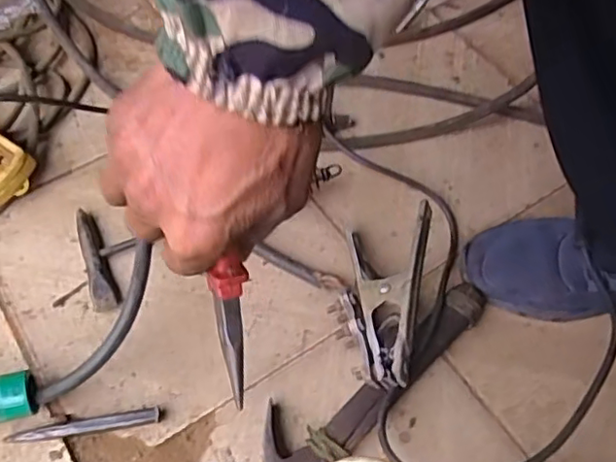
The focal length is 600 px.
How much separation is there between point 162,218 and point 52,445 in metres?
0.322

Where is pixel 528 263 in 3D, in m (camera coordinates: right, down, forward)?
(0.198, 0.029, 0.538)

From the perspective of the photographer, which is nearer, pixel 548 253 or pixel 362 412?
pixel 362 412

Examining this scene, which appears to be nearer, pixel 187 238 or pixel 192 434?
pixel 187 238

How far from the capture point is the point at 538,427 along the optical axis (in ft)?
1.644

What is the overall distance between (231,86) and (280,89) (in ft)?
0.060

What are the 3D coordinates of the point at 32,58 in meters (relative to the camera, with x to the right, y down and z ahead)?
(-0.344, -0.216, 0.749)

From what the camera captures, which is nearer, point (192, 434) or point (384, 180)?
point (192, 434)

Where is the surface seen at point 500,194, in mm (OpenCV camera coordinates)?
(203, -38, 631)

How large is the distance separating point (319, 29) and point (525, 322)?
43.0cm

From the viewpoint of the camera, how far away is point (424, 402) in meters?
0.514

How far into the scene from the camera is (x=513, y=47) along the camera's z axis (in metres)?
0.751

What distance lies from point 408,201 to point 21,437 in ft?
1.349

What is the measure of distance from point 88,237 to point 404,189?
12.49 inches

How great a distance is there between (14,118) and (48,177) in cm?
8.2

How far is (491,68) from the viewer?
734 mm

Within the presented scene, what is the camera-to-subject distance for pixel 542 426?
19.71 inches

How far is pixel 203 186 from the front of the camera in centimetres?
24.6

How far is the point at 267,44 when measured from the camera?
0.675ft

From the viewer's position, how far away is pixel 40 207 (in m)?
0.606

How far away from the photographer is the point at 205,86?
22.8 cm

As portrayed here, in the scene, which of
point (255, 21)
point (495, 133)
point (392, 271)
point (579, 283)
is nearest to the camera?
point (255, 21)

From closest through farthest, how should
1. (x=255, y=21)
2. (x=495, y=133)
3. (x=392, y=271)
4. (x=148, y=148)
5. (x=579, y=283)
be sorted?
1. (x=255, y=21)
2. (x=148, y=148)
3. (x=579, y=283)
4. (x=392, y=271)
5. (x=495, y=133)
